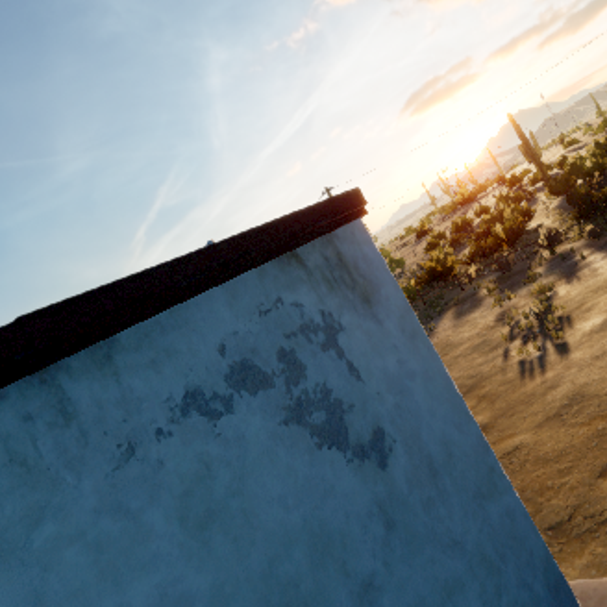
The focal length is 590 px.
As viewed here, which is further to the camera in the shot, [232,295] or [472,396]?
[472,396]

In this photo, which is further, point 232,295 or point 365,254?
point 365,254

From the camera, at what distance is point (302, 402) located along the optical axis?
13.6 ft

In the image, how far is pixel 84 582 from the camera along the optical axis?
9.72 feet

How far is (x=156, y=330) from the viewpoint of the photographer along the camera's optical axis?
11.9ft

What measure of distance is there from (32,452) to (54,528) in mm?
358

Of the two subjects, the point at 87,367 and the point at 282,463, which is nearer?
the point at 87,367

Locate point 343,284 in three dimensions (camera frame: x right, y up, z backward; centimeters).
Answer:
(34, 17, -484)

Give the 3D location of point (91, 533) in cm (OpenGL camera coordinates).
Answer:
(-99, -107, -305)

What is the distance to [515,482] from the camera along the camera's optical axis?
387 inches

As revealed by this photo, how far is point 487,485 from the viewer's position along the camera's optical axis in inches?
203

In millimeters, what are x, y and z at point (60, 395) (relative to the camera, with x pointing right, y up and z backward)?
(-1206, -442, -3154)

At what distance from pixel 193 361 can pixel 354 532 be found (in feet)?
5.12

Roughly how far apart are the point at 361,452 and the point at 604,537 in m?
4.92

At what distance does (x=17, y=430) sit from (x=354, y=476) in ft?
7.17

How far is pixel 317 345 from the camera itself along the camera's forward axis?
14.5 feet

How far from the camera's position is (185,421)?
3550 millimetres

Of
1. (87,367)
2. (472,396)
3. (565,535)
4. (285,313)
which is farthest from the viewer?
(472,396)

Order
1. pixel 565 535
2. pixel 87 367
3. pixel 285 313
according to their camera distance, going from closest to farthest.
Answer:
pixel 87 367 < pixel 285 313 < pixel 565 535

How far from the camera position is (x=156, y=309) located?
3595mm

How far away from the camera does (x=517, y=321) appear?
750 inches

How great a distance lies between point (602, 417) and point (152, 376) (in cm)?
909

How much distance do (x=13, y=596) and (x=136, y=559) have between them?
0.54 metres
